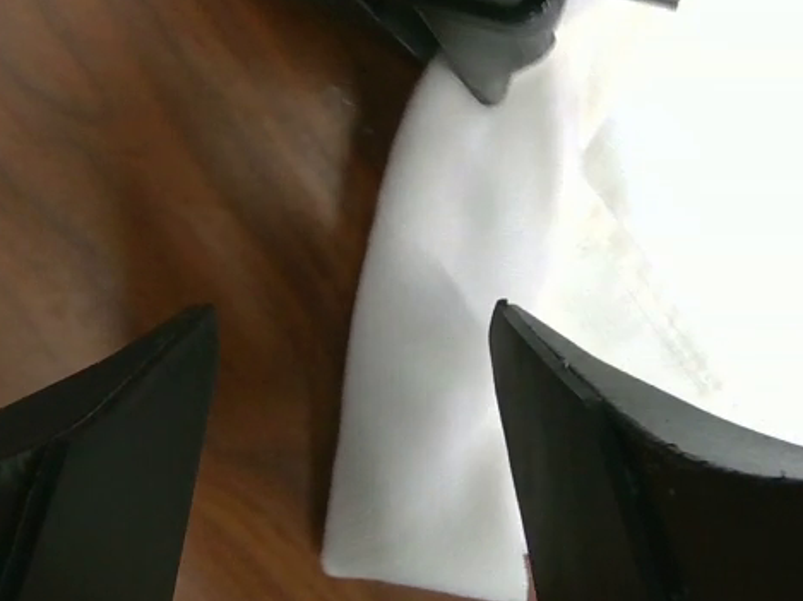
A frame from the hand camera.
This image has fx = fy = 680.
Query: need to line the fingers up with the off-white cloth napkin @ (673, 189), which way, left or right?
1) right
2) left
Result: 1) right
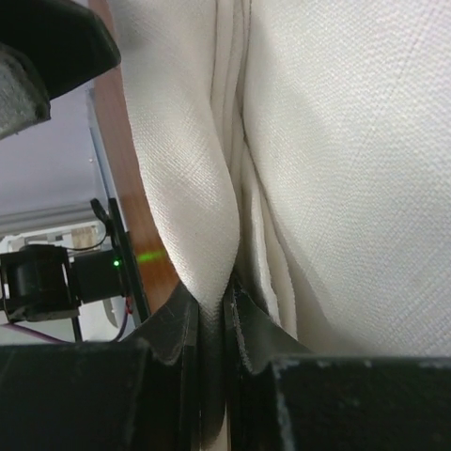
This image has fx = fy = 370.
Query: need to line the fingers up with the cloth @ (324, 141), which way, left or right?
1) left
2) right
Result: 2) right
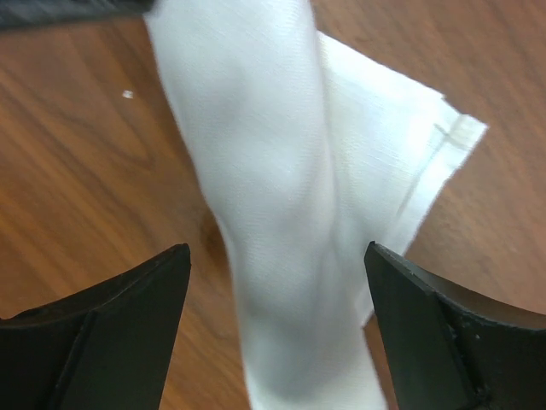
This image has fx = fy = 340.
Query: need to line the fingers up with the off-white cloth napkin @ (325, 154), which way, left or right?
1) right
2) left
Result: 1) right
